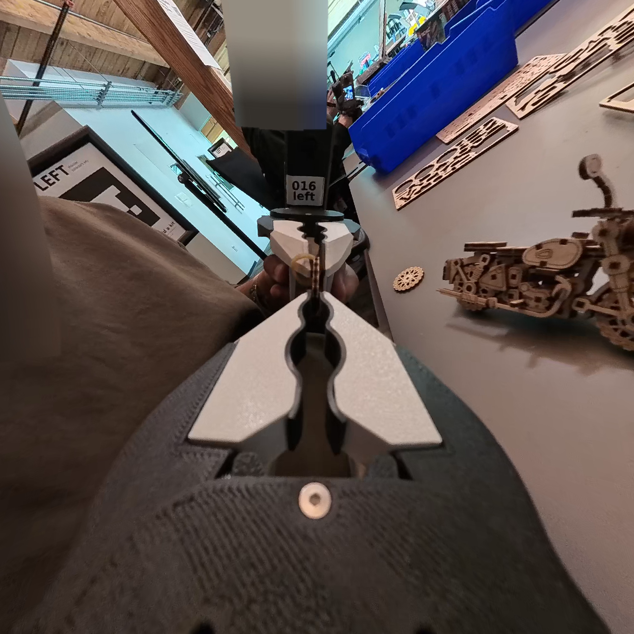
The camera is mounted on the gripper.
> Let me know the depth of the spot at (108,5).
128.0 in
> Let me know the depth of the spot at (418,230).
13.3 in
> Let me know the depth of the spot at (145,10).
54.1 in
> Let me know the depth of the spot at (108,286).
8.6 in
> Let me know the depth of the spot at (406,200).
16.2 in
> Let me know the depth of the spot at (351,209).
41.8 in
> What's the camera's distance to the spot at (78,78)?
133.0 in
